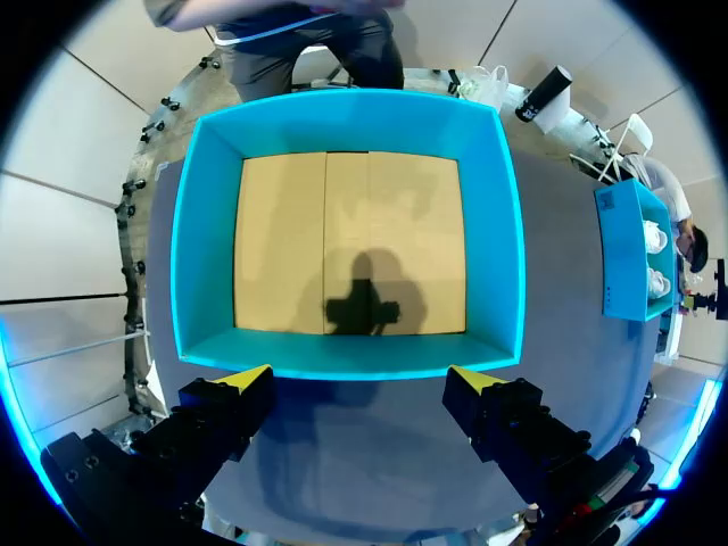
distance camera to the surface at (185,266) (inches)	8.7
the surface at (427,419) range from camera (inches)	13.5
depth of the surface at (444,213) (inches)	13.3
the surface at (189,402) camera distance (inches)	2.2
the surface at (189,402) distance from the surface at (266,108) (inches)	11.7
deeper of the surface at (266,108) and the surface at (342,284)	surface at (342,284)
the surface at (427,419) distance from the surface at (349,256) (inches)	11.6
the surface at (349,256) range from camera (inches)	13.3
